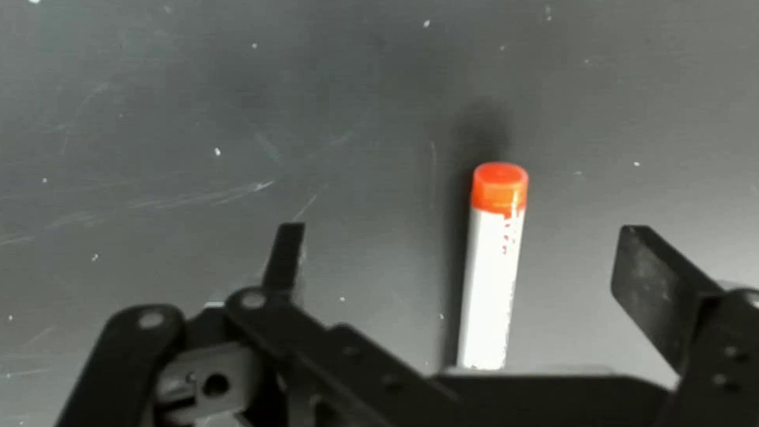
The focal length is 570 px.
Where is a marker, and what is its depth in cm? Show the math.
Position in the image: (496, 271)
Edge pixels: (465, 264), (518, 269)
Size in the image = √((518 − 465)² + (269 − 264)²) = 53 px
Actual size ≈ 1.7 cm
Distance from the camera = focal length × actual size / size in the image = 570 × 1.7 / 53 = 18.3 cm
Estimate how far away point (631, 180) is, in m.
0.192
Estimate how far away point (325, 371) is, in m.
0.087
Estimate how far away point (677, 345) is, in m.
0.131
